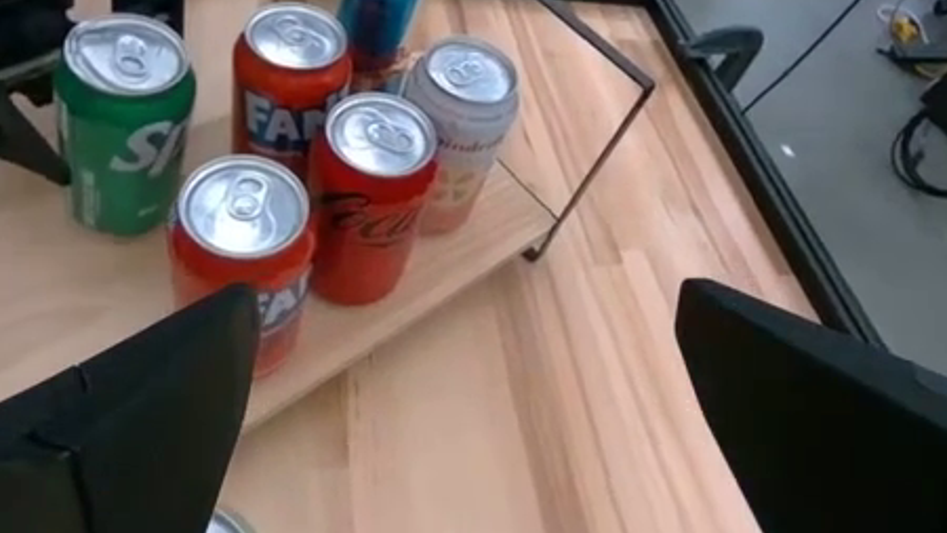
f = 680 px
Q: Pushed sideways the long way to the frame's border, which border does the orange can @ 240,228 hit, left or right?
A: Right
Q: Scanning sideways across the image, starting from which edge, right or left, would the green Sprite can @ 125,70 turn up later?
A: Right
Q: For a person standing where the camera is and facing the same way, which hand, right or left, is farther from the green Sprite can @ 125,70?
A: Right
